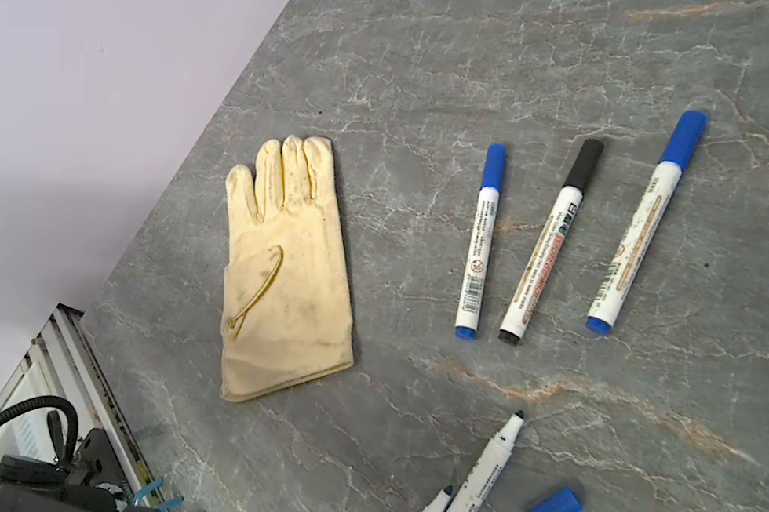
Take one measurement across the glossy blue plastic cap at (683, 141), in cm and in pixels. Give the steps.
Real span ≈ 3.3 cm
Opposite edges: (673, 162), (698, 111)
Span in the image = √((698 - 673)² + (162 - 111)²) = 57 px
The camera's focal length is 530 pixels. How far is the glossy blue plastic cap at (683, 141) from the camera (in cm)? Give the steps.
Depth = focal length · real span / span in the image = 530 · 3.3 / 57 = 30.7 cm
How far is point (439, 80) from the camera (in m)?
0.456
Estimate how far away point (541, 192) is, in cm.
36.5
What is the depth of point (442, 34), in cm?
47.4
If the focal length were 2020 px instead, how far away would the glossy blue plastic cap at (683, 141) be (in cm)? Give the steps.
Depth = focal length · real span / span in the image = 2020 · 3.3 / 57 = 116.9 cm
